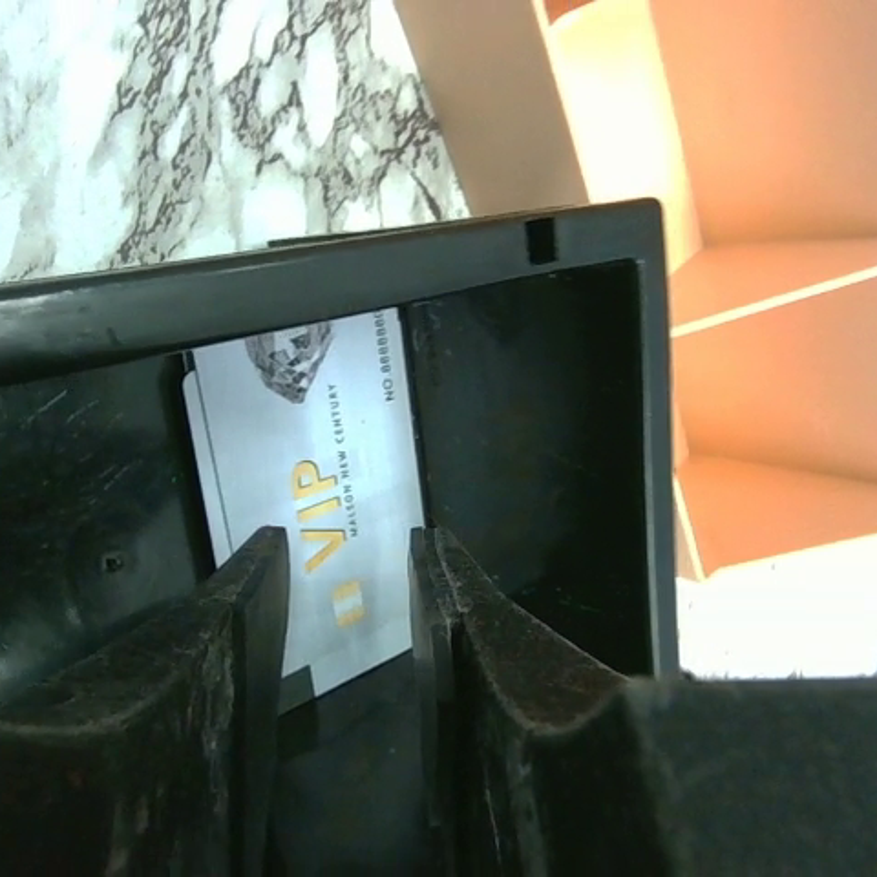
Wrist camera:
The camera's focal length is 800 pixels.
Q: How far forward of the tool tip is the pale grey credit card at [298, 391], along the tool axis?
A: Approx. 4.4 centimetres.
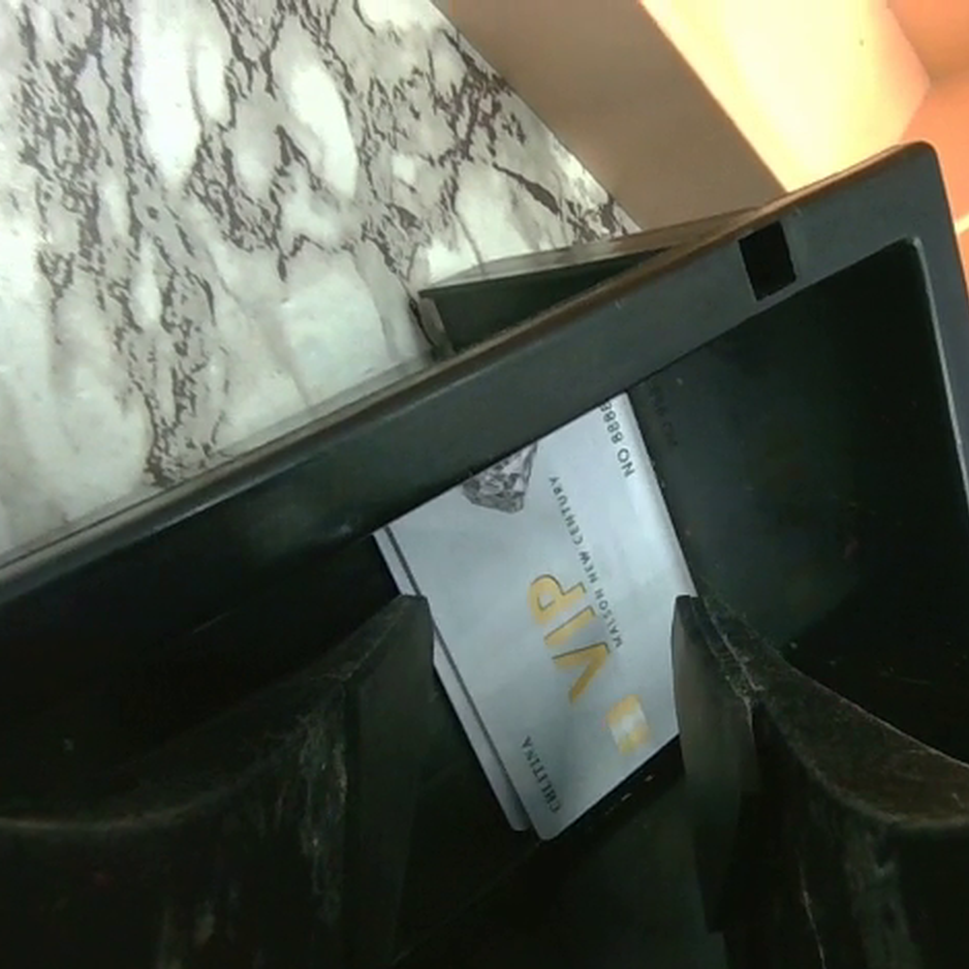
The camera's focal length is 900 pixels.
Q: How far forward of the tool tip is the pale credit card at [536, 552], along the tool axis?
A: Approx. 2.0 centimetres.
